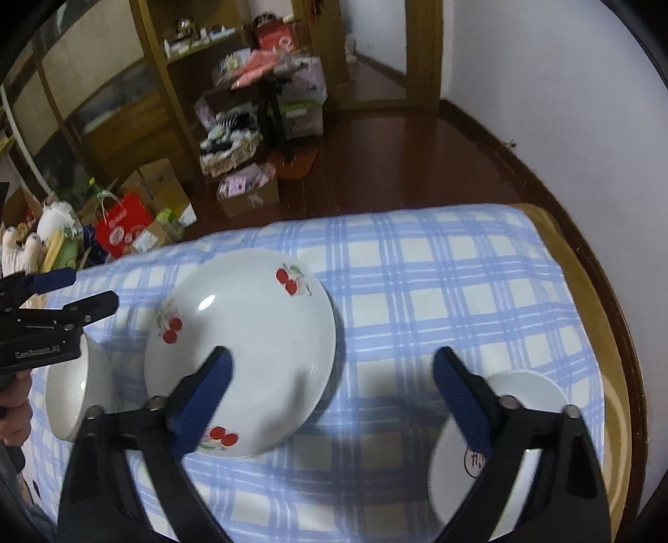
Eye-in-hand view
Seen from the camera, pixel x=206, y=416 lies at a depth of 3 inches.
In camera coordinates, pixel x=388, y=446 has a depth of 6 inches.
Pixel x=488, y=143 lies at a distance from pixel x=520, y=303 of about 56 inches.
